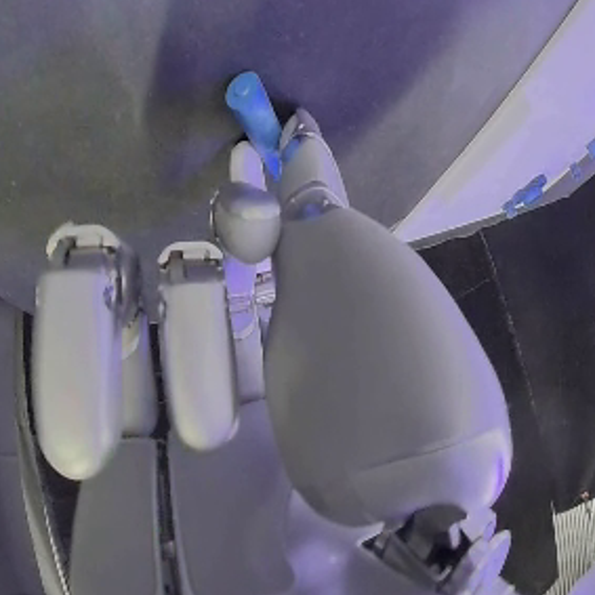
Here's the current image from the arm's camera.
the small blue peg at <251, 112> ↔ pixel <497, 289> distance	46.3 inches
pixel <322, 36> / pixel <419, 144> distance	4.3 inches
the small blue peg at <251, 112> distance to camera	3.6 inches
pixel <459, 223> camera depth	13.9 inches
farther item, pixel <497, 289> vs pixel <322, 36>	pixel <497, 289>
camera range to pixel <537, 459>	33.0 inches
